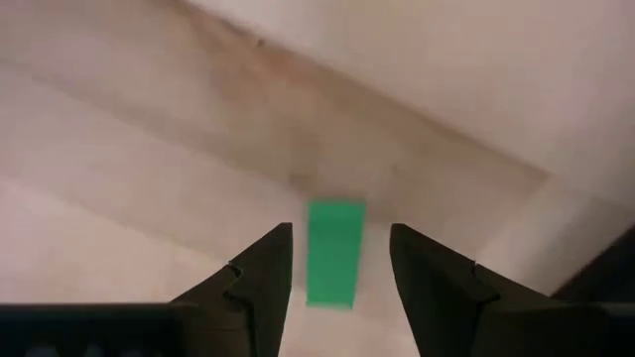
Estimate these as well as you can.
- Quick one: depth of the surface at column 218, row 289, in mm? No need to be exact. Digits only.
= 63
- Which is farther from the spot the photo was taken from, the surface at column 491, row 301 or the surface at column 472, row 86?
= surface at column 472, row 86
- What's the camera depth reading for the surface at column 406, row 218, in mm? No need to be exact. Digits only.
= 109
